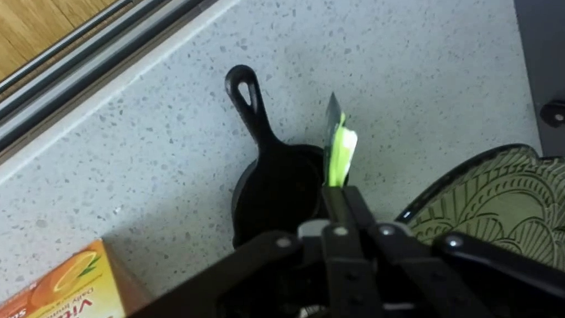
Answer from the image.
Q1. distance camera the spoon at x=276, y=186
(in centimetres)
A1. 27.7cm.

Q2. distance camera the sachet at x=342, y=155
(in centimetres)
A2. 17.7cm.

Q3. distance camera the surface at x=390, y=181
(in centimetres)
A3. 36.5cm.

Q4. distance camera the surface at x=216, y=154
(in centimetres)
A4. 26.8cm.

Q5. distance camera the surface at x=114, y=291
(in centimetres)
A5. 19.0cm.

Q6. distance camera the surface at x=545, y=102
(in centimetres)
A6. 43.2cm.

